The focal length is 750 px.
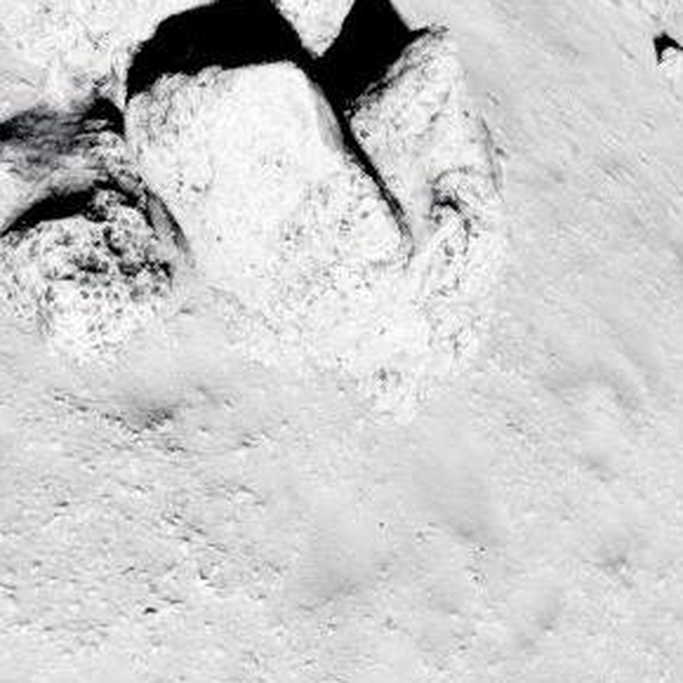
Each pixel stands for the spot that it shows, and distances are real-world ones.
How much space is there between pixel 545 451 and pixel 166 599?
475 cm

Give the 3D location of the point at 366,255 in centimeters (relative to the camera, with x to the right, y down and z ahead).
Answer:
(23, -72, 612)

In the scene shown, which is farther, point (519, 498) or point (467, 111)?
point (519, 498)

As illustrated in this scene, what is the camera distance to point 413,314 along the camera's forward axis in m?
7.13

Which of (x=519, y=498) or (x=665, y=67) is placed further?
(x=665, y=67)

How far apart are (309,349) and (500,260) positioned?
2.02 m

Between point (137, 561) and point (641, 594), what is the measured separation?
20.1ft

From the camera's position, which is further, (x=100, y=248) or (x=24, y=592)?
(x=100, y=248)

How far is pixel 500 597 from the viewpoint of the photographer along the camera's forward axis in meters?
7.93

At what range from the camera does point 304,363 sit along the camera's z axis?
7503 millimetres

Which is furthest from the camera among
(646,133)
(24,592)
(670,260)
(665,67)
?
(665,67)

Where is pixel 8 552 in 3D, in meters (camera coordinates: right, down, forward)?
(-2.30, 1.44, 5.68)

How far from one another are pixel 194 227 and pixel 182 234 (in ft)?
0.75

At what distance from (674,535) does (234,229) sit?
7110 millimetres

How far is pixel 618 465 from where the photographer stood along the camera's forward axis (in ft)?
31.4

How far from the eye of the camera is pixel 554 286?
10006 mm

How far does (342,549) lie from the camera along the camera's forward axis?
7.11 m

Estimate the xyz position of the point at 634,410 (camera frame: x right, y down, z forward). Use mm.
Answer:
(4049, 925, 10102)

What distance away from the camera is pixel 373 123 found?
685 cm

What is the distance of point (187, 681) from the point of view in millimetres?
6079

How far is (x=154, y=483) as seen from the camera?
637 centimetres

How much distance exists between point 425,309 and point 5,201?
3.68 meters

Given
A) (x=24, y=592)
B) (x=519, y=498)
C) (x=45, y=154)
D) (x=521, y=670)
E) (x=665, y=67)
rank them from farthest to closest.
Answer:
(x=665, y=67) → (x=519, y=498) → (x=521, y=670) → (x=45, y=154) → (x=24, y=592)
